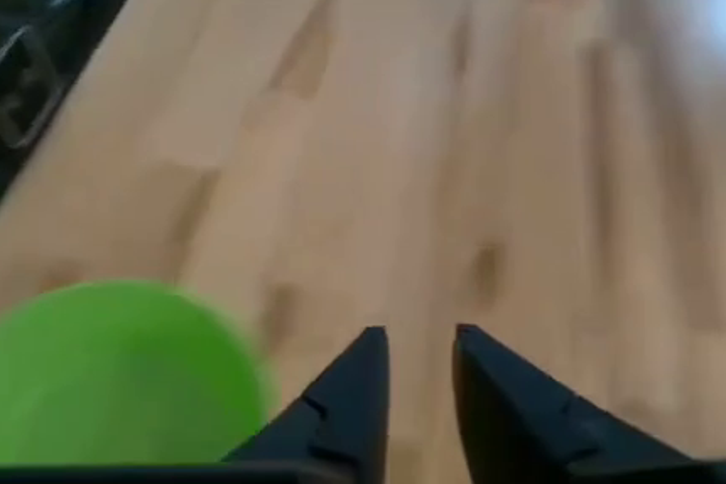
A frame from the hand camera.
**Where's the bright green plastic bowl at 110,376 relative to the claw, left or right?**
Aligning the TCP with the bright green plastic bowl at 110,376 requires a shift to the left.

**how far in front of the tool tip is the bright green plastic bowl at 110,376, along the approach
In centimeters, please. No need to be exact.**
Moving straight along its axis, the tool tip reaches the level of the bright green plastic bowl at 110,376 after 10 cm.

